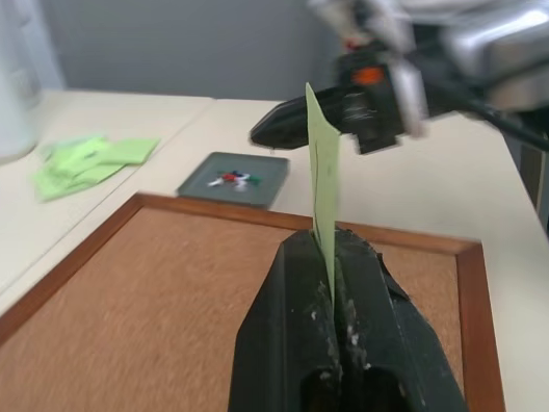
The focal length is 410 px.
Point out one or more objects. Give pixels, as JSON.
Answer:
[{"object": "green note", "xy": [323, 177]}]

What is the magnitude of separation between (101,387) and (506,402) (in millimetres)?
218

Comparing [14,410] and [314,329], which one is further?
[14,410]

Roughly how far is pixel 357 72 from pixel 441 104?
54mm

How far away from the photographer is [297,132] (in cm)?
28.2

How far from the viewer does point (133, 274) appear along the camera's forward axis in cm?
29.5

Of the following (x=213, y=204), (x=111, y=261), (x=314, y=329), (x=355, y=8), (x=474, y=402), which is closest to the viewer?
(x=314, y=329)

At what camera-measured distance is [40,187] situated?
441mm

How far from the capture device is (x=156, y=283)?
0.285 metres

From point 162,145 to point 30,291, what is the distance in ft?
0.885

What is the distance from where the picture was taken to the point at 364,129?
25.3 centimetres

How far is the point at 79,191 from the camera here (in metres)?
0.431

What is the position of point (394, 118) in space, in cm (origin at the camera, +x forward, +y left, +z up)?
(24.3, -7.2, 5.2)

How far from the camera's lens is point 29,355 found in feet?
0.790

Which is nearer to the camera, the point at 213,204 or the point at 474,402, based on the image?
the point at 474,402

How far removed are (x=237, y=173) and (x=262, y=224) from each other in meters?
0.108

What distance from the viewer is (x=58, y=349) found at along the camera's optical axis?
9.59 inches

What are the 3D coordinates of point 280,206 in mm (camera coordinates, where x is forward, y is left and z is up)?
(377, -5, -1)
